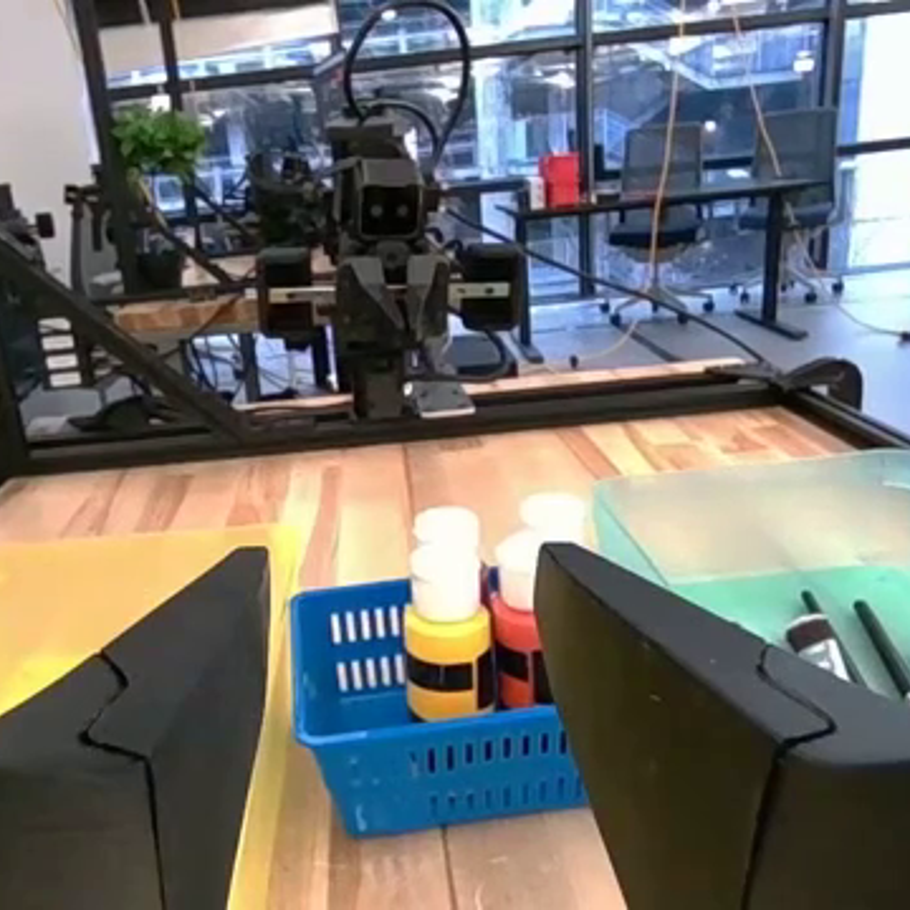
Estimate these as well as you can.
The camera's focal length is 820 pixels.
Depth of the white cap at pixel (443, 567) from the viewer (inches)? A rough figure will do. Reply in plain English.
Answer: 12 in, roughly.
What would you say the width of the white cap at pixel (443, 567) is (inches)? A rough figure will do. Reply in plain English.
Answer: 1 in
